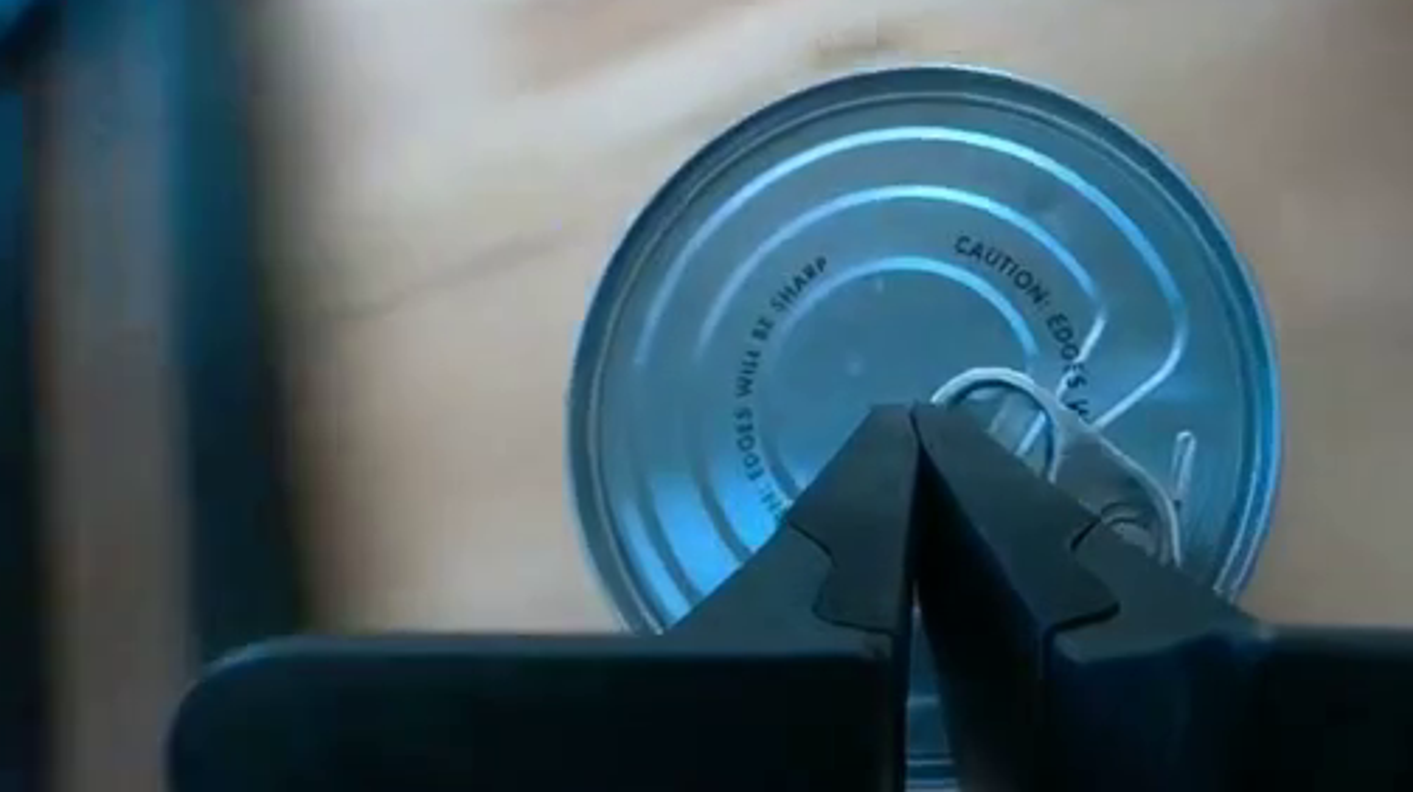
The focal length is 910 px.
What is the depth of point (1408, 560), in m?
0.11
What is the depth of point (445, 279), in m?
0.15
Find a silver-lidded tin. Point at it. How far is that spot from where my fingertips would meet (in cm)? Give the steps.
Where the fingertips would meet: at (921, 455), depth ≈ 11.0 cm
Silver-lidded tin: at (928, 228), depth ≈ 12.2 cm
Forward = object depth - fingertip depth = 12.2 - 11.0 = 1.2 cm
Right of the fingertips ≈ 0.2 cm
Down from the fingertips ≈ -2.8 cm
Distance = sqrt(forward^2 + right^2 + down^2) = sqrt(1.2^2 + 0.2^2 + (-2.8)^2) = 3.1 cm
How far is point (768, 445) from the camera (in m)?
0.12
